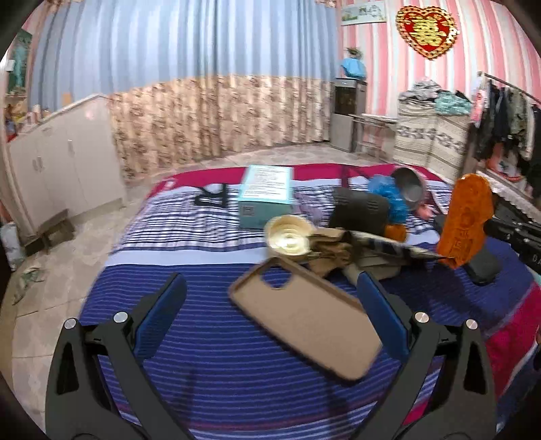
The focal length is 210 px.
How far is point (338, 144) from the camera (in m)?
2.698
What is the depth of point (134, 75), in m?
1.350
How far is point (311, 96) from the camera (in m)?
2.435
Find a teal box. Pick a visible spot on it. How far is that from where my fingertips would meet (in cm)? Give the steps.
Where the fingertips would meet: pixel (270, 270), depth: about 13.1 cm
Teal box: pixel (265, 194), depth: about 27.3 cm
Forward = object depth - fingertip depth = 27.3 - 13.1 = 14.2 cm
Right of the fingertips: about -0.6 cm
Down from the fingertips: about -6.2 cm
Total distance = sqrt(forward^2 + right^2 + down^2) = sqrt(14.2^2 + (-0.6)^2 + (-6.2)^2) = 15.5 cm
